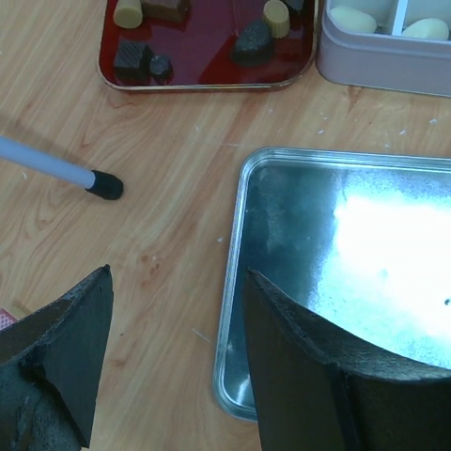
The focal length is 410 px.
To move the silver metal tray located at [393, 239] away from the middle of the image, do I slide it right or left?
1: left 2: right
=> 2
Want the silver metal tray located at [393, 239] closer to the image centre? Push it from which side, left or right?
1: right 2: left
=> 1
